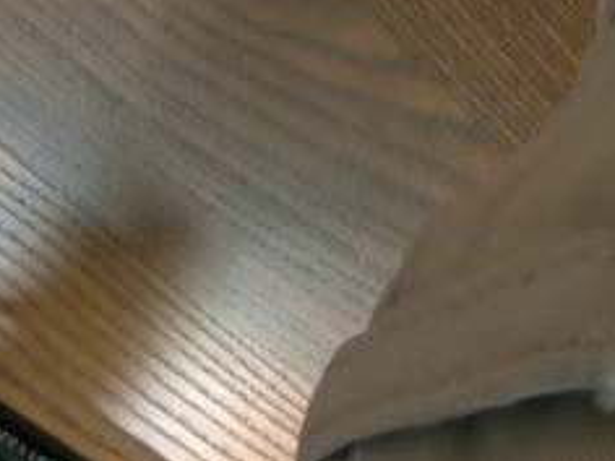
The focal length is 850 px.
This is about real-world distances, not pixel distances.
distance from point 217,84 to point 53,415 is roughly 145 mm
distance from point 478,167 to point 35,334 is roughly 175 mm
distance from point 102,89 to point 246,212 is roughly 63 mm
